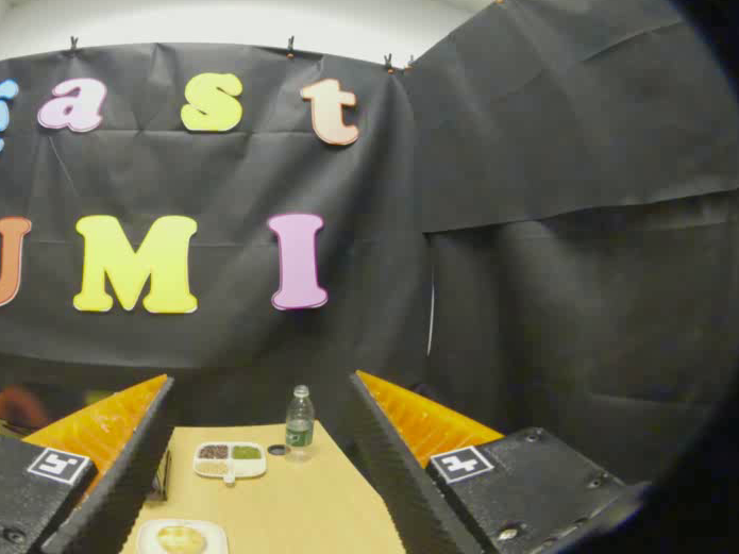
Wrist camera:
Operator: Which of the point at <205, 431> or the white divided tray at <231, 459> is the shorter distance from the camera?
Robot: the white divided tray at <231, 459>
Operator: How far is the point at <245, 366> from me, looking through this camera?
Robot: roughly 87.6 cm
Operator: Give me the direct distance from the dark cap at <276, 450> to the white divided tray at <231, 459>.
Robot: roughly 12.0 cm
